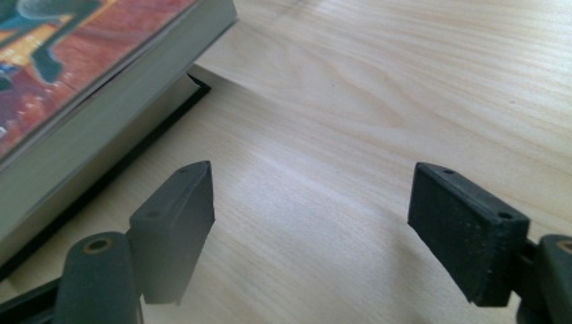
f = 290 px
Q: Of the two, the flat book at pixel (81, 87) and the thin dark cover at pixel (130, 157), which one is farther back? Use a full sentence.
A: Out of the flat book at pixel (81, 87) and the thin dark cover at pixel (130, 157), the one further from the camera is the thin dark cover.
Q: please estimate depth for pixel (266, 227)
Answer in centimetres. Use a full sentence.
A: From where the picture was taken, pixel (266, 227) is about 12.4 centimetres away.
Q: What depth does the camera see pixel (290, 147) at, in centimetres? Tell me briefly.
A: In camera coordinates, pixel (290, 147) has a depth of 14.2 centimetres.
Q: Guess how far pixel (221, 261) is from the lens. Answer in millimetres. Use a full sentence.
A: From the viewpoint of this photo, pixel (221, 261) is 120 millimetres away.
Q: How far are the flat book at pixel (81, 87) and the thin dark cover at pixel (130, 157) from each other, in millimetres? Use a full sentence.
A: The distance from the flat book at pixel (81, 87) to the thin dark cover at pixel (130, 157) is 60 millimetres.
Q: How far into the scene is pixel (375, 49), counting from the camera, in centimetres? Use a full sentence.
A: Seen from the camera, pixel (375, 49) lies at a depth of 16.6 centimetres.
